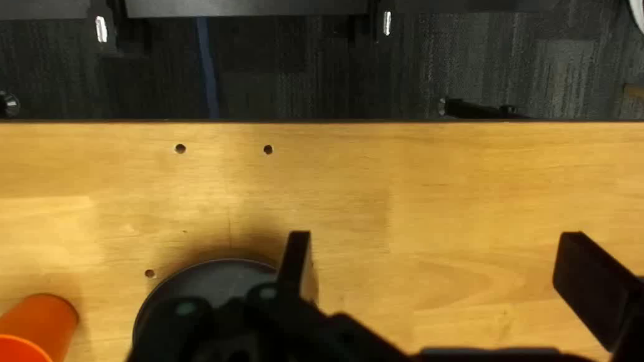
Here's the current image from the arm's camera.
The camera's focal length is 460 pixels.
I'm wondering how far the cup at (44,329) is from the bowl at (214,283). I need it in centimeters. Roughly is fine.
15

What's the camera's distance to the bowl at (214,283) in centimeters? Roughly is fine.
42

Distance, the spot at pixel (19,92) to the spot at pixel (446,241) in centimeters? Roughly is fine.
110

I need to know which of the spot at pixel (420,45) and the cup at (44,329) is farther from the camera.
spot at pixel (420,45)

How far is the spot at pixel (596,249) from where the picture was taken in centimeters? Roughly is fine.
14

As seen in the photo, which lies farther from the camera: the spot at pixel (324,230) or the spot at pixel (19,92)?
spot at pixel (19,92)

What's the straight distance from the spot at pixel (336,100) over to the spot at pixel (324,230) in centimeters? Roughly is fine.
78

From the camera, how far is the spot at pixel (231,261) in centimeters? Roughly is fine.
42

